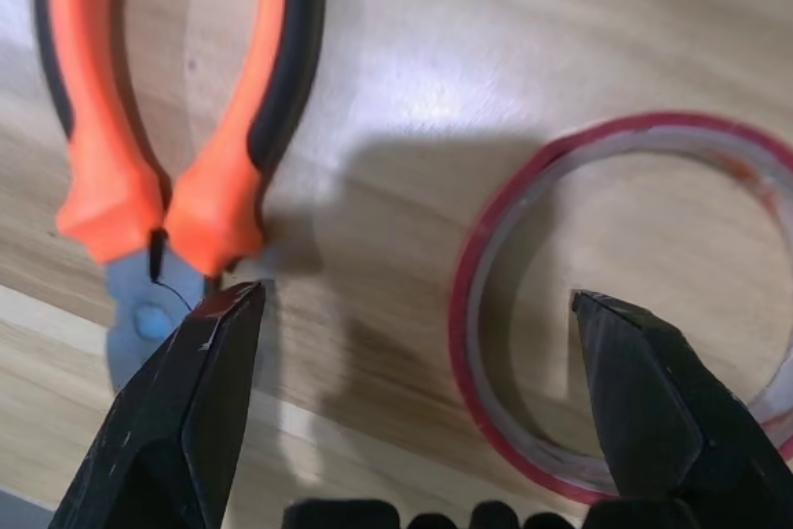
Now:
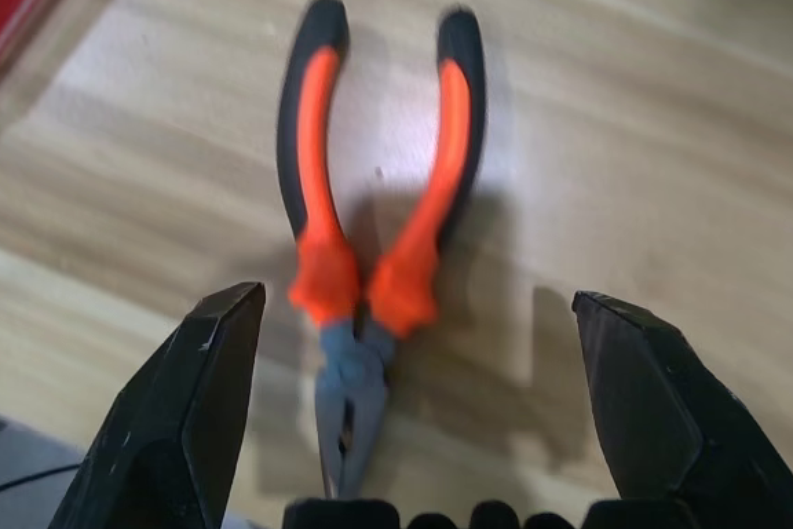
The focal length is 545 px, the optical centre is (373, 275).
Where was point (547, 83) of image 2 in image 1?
out of view
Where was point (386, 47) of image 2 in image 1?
out of view
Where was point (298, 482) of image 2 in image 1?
hidden
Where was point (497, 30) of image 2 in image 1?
out of view
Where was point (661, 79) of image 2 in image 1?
out of view
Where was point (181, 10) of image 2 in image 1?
out of view
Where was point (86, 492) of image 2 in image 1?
on the gripper
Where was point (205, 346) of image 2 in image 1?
on the gripper
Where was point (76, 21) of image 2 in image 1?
out of view
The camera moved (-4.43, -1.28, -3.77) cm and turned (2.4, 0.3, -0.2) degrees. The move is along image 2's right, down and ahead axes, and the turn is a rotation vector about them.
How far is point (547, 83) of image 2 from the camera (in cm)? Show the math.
Same point in image 1: out of view, so can't triangulate
Depth by eye: about 16.1 cm
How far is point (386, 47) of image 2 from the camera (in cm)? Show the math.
Same point in image 1: out of view, so can't triangulate
Depth by eye: about 16.4 cm
